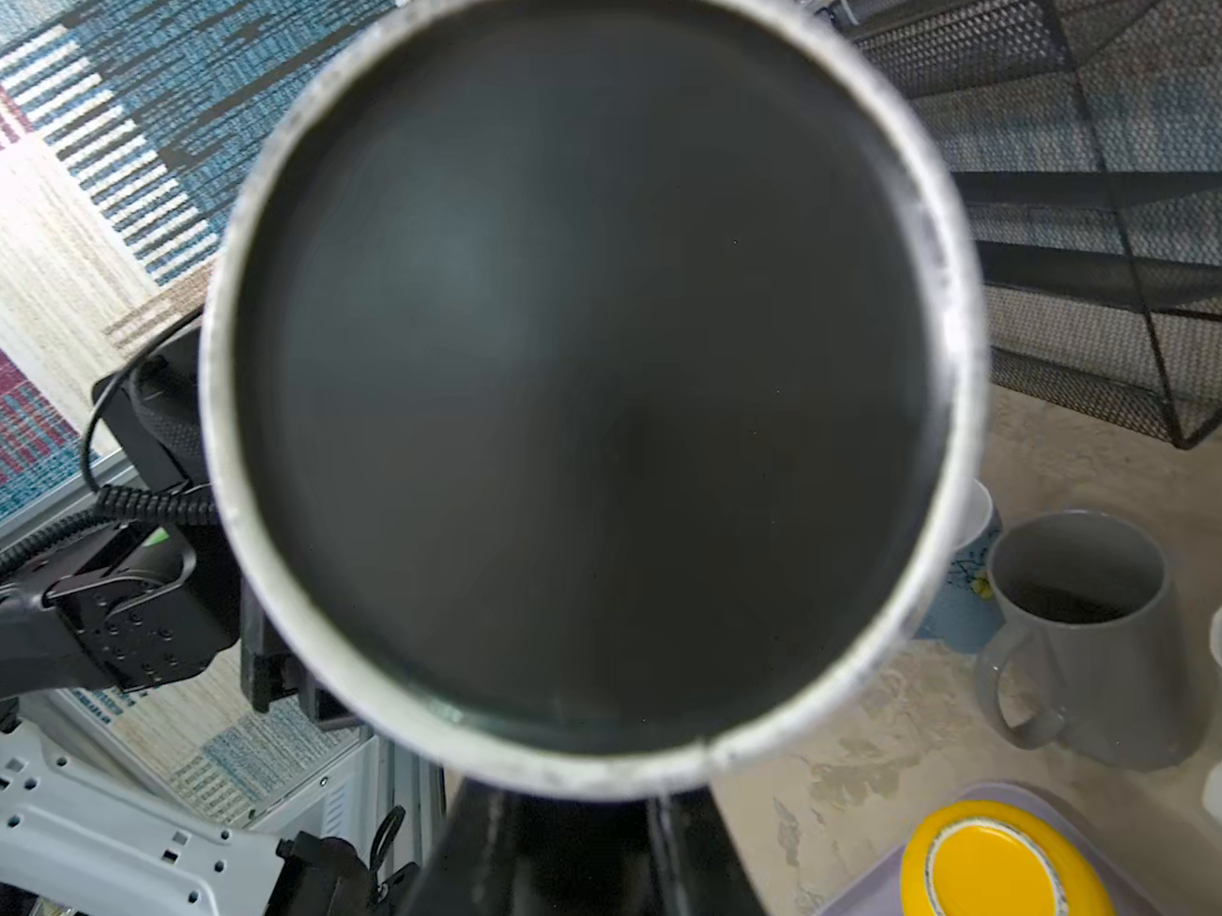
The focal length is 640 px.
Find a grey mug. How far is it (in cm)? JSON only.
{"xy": [1085, 634], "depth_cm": 31.5}
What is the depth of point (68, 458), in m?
0.61
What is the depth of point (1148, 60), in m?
0.44
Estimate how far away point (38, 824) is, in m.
0.36
